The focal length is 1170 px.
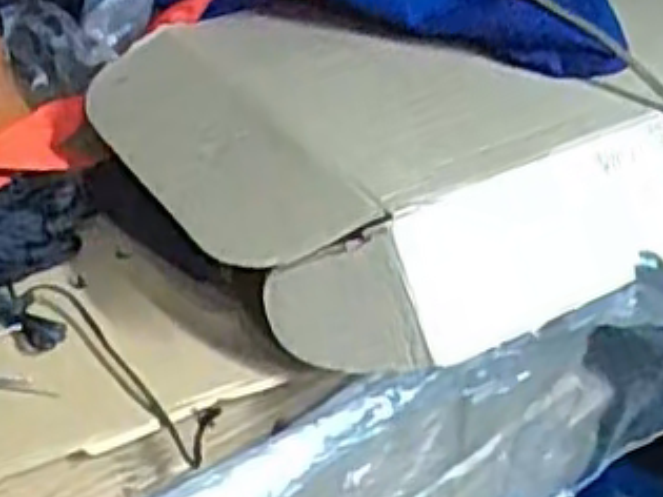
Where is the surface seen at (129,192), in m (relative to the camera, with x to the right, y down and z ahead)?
(-0.100, -0.028, 0.575)

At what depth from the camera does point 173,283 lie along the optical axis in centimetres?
56.8

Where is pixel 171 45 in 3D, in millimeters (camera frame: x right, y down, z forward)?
(-85, -107, 610)

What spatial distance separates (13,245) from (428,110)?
0.207 m

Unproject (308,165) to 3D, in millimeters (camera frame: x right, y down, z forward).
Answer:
(-11, -38, 532)

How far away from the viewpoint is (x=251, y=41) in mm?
609

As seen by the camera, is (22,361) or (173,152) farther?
(173,152)

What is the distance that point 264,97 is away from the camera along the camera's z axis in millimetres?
573

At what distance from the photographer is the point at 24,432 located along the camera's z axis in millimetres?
481

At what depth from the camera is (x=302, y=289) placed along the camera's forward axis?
0.500 meters

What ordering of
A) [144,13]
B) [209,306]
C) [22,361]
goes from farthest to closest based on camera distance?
[144,13]
[209,306]
[22,361]

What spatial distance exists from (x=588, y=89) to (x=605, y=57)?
25mm

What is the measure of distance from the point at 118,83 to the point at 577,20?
239 mm

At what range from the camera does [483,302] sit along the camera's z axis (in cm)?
51.6

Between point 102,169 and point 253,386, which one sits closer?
point 253,386

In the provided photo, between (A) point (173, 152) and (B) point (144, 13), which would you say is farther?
(B) point (144, 13)

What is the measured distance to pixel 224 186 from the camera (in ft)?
1.746

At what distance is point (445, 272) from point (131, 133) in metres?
0.176

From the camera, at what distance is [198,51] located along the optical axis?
23.86 inches

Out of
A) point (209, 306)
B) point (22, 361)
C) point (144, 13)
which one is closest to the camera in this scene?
point (22, 361)

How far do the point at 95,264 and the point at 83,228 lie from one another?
0.021 meters

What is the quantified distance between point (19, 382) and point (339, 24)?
0.831ft

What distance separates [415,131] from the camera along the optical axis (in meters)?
0.545
